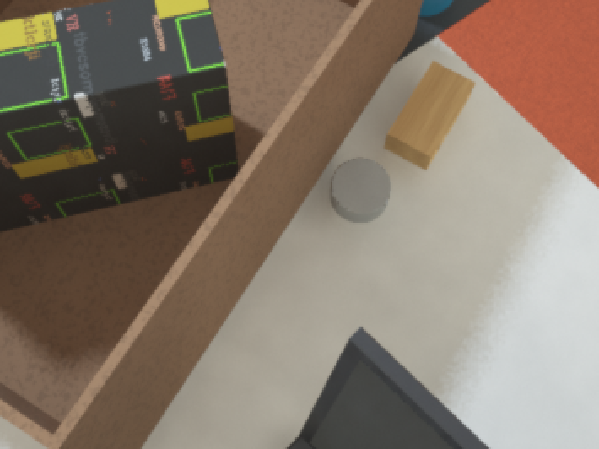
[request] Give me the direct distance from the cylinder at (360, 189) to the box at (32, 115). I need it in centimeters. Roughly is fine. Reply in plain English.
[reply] About 24 centimeters.
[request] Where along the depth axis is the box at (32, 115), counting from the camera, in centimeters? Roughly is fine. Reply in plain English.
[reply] 46 centimeters, roughly.
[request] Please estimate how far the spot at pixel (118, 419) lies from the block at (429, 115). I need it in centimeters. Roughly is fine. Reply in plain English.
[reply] About 31 centimeters apart.
